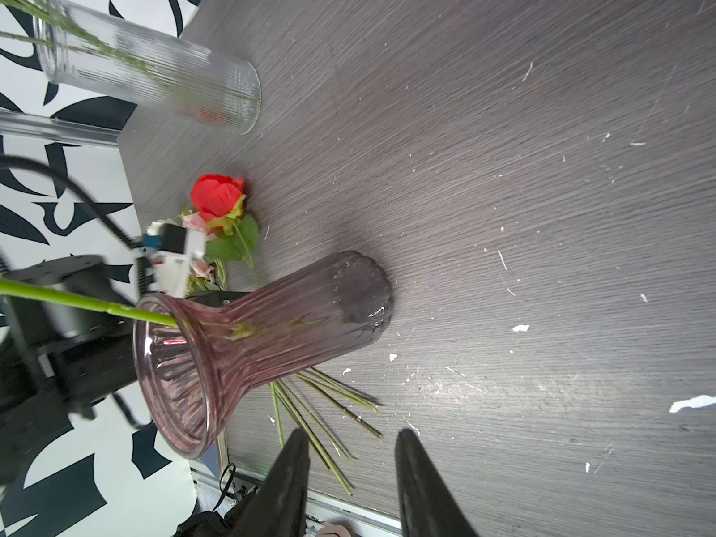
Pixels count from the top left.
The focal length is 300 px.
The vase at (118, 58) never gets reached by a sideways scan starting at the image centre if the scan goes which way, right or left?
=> right
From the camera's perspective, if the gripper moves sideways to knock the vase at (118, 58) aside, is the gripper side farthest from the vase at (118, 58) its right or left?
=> right
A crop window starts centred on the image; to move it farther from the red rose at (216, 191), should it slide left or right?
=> right
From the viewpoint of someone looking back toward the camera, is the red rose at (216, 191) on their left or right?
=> right
